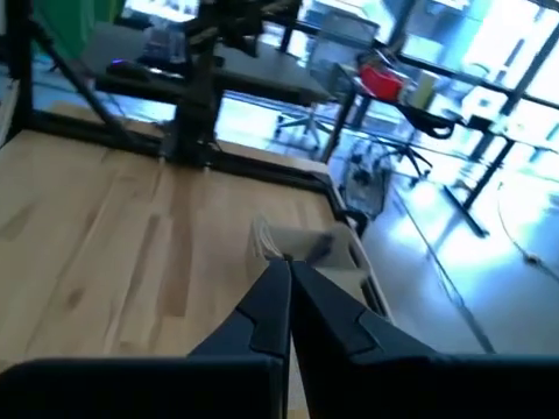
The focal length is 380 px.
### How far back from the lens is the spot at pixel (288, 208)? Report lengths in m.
Close to 0.875 m.

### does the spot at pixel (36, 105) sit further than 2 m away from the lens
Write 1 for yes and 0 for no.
0

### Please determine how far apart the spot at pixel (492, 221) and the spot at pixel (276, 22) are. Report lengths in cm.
About 323.1 cm.

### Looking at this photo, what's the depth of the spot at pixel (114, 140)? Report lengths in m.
It's roughly 0.853 m from the lens.

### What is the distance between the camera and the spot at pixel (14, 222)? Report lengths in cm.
Around 57.3 cm.

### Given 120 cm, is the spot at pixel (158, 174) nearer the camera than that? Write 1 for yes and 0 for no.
1

